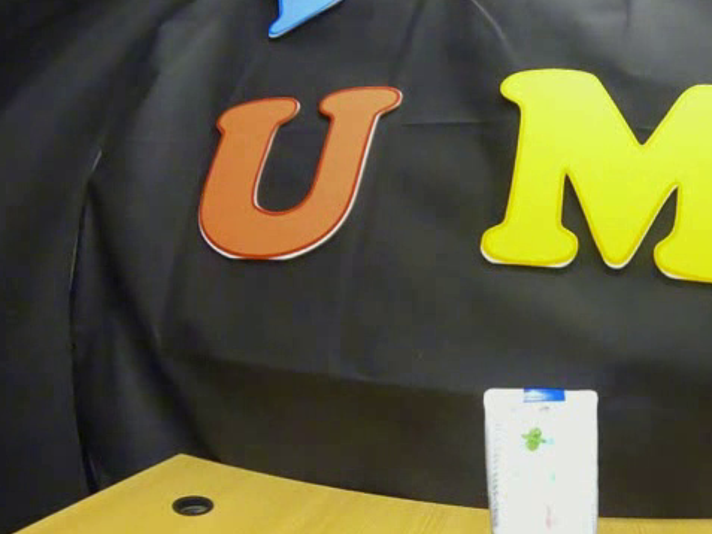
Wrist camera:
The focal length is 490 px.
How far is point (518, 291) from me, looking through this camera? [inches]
Roughly 19.3 in.
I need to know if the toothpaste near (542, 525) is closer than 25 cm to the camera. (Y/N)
Y.
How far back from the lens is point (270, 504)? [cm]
Roughly 50.8 cm.
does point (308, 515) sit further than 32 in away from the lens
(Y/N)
N.
